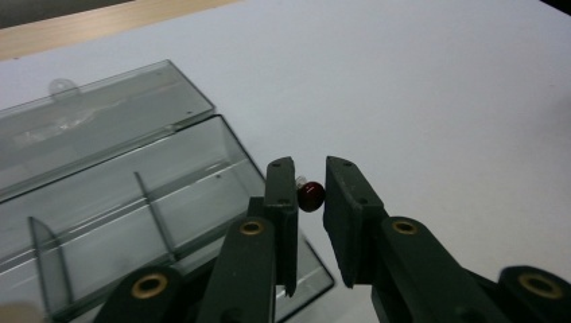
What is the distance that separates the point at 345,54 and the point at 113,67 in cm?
23.1

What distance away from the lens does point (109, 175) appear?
0.179 meters

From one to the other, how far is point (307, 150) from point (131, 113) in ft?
0.494

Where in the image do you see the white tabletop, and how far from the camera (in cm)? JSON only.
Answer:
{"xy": [437, 101], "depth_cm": 28.0}

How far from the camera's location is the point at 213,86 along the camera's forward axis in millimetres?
269

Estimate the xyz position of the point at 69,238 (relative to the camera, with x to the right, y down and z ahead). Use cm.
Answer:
(-13.6, 4.8, 18.2)

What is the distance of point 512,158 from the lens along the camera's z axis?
0.808 ft

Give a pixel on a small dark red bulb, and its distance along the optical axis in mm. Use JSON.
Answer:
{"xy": [311, 197], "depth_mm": 101}

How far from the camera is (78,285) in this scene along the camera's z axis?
0.548ft

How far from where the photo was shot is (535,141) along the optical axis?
25.9cm

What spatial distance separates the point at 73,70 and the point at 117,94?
0.058m

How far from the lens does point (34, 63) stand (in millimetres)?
272

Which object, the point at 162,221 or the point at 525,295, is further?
the point at 162,221

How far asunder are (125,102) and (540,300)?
280mm

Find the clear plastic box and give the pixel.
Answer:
(135, 202)

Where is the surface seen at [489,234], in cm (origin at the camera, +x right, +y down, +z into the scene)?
(14.4, 5.2, 20.5)

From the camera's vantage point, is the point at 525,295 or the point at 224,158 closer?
the point at 525,295

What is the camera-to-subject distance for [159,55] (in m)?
0.289

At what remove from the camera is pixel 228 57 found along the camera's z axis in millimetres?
295

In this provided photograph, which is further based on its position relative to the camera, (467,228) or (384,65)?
(384,65)
